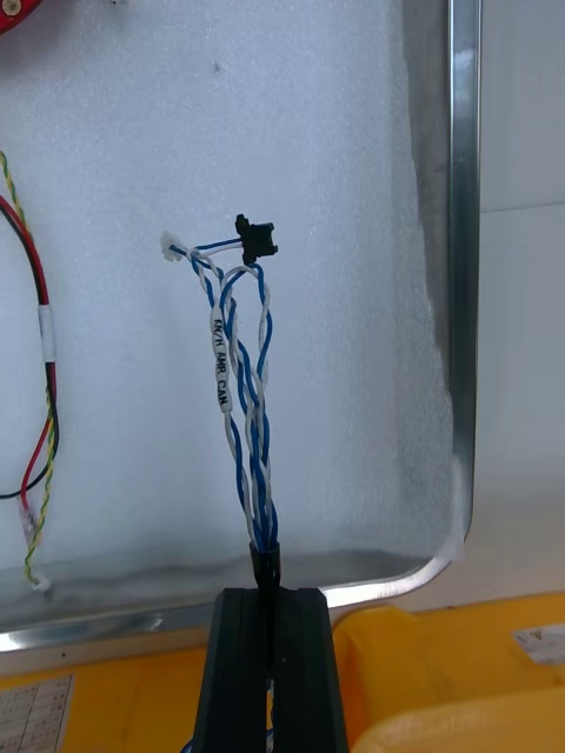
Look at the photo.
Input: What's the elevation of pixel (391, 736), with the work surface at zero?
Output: approx. 6.5 cm
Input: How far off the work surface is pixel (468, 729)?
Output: approx. 6.6 cm
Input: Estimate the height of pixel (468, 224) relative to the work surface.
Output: approx. 3.0 cm
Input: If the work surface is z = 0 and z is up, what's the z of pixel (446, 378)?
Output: approx. 2.9 cm
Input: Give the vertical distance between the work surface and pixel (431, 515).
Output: approx. 2.7 cm
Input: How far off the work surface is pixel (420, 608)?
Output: approx. 0.0 cm
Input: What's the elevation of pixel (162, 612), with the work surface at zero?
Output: approx. 2.8 cm
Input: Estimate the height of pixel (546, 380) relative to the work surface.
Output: approx. 0.0 cm
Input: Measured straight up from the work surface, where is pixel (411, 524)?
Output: approx. 1.6 cm
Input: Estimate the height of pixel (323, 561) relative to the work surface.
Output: approx. 1.6 cm
